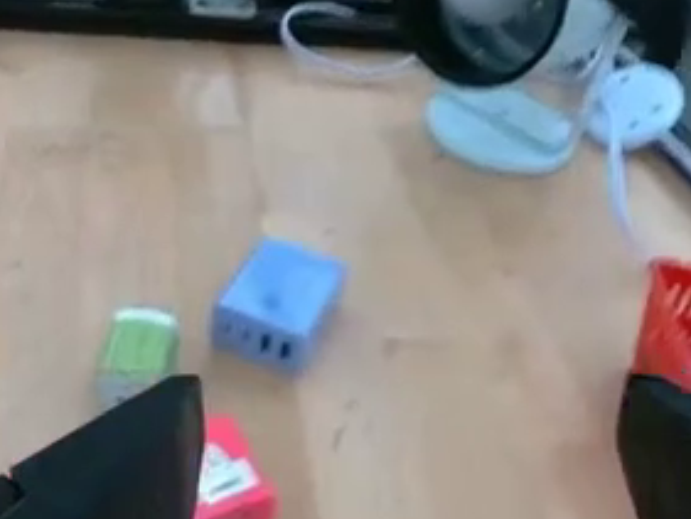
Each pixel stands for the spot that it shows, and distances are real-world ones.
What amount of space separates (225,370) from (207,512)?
0.095m

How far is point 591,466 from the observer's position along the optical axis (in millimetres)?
342

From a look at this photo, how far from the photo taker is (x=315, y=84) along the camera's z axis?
554mm

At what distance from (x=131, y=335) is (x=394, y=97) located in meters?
0.304

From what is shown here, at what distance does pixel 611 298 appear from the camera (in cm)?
43.0

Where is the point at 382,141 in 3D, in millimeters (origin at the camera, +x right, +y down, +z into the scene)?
(23, -76, 512)

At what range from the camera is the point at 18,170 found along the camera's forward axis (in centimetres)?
42.5

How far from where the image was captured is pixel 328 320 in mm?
381

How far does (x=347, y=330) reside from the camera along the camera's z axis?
0.379m

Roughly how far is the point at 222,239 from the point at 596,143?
0.287m

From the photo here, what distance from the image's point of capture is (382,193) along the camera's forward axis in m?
0.467

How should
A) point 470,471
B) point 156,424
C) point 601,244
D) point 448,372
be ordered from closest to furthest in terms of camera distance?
point 156,424
point 470,471
point 448,372
point 601,244

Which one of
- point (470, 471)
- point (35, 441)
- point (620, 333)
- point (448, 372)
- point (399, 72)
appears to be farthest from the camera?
point (399, 72)

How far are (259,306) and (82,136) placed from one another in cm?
18.9

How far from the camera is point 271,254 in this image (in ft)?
1.220

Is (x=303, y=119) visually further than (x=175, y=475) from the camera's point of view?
Yes

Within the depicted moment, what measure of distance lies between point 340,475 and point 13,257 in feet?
0.624

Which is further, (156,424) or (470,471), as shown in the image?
(470,471)

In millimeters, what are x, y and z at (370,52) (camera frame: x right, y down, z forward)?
(18, -156, 600)

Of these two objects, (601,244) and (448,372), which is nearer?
(448,372)

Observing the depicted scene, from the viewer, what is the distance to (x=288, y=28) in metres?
0.577

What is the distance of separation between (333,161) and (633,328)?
0.648ft

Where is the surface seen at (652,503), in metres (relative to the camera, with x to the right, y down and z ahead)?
(0.037, 0.029, 0.095)
